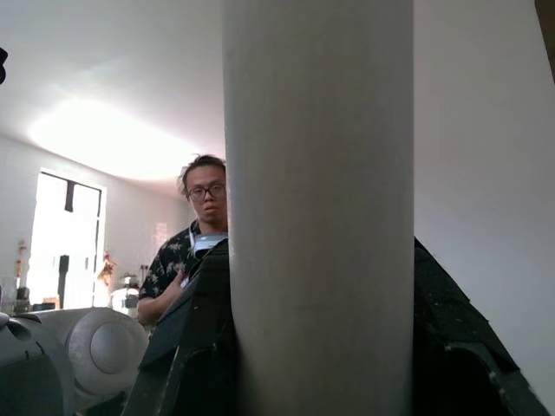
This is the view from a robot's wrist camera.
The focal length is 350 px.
The camera's distance to the spot at pixel (260, 372) comes out to 6.0 centimetres.
The Euclidean distance from the spot at pixel (234, 113) to the spot at pixel (251, 148) measures 0.8 centimetres.
The range from the camera to the spot at pixel (251, 148) is 5.9 centimetres.
The distance between the lens and the spot at pixel (413, 310) is 6.3 centimetres.
From the viewpoint of this photo, the spot at pixel (178, 309) is 6.6 centimetres away.
The distance from the camera to the spot at pixel (355, 400) is 5.8 centimetres.
The 3D distance between the spot at pixel (355, 400) and the spot at pixel (413, 310) comes to 1.8 centimetres.
The straight-line distance between the spot at pixel (241, 338) and the spot at pixel (178, 309) is 1.3 centimetres.
